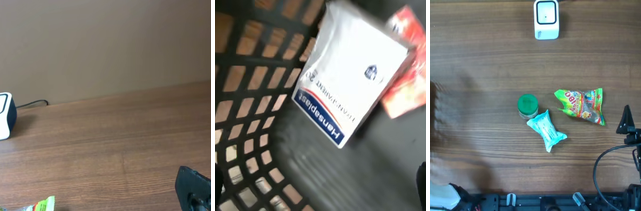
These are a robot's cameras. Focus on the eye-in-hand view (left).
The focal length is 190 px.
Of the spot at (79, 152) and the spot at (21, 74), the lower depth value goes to the spot at (79, 152).
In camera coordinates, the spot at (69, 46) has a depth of 54.2 centimeters.
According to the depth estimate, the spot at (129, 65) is 58.9 centimeters from the camera.
